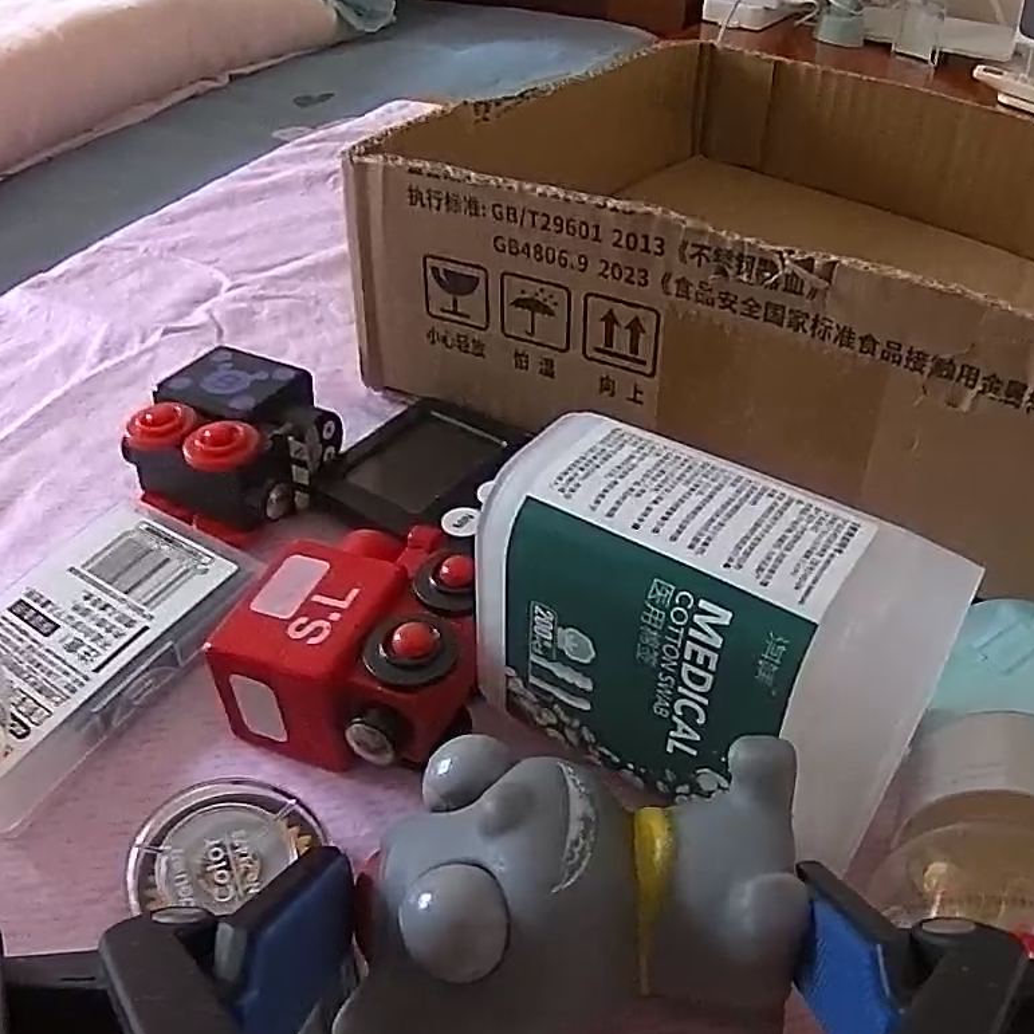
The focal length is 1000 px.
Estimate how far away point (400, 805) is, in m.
0.20
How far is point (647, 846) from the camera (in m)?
0.13
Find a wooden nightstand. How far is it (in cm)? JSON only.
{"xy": [790, 38], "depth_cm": 94.7}
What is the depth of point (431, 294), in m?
0.26
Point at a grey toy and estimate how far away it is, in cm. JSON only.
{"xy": [530, 904], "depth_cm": 12.4}
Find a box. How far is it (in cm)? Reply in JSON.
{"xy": [932, 311], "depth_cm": 19.5}
